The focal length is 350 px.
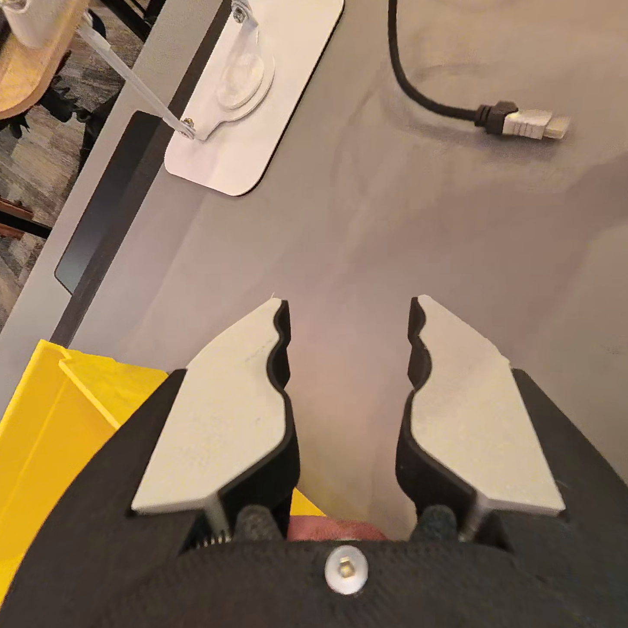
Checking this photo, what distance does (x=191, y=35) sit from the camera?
48.1 centimetres

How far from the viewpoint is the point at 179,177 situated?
16.77 inches

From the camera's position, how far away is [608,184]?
19.2cm

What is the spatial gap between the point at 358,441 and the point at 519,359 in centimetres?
11.9

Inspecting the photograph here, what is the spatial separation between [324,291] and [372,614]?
24.7cm

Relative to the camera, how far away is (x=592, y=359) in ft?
0.58

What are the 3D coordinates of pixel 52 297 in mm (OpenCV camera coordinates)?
(-350, -20, 518)

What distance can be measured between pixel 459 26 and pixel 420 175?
12.5 cm

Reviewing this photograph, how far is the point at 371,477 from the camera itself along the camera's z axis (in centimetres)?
22.8

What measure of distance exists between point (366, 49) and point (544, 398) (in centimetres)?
35.3

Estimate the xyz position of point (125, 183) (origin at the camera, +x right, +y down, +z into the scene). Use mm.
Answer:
(-237, -167, 485)

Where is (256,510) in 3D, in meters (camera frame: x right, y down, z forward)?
(-0.009, 0.034, 0.059)

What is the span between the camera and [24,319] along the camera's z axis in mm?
546

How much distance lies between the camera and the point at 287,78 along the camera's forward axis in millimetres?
360

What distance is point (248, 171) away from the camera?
0.36m

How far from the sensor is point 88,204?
0.52 metres
